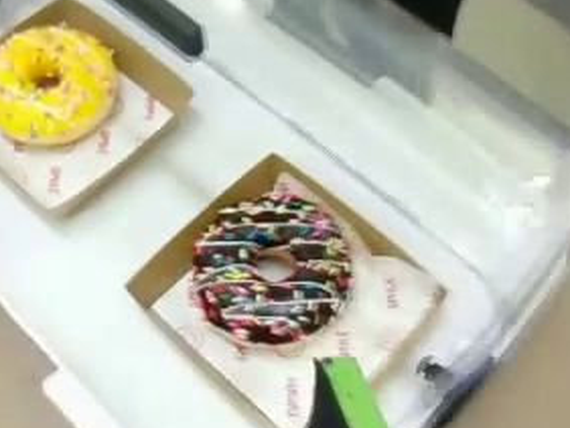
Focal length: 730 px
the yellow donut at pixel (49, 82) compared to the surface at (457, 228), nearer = surface at (457, 228)
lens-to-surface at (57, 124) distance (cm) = 46.0
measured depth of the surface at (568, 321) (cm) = 46.0
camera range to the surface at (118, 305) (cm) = 44.0
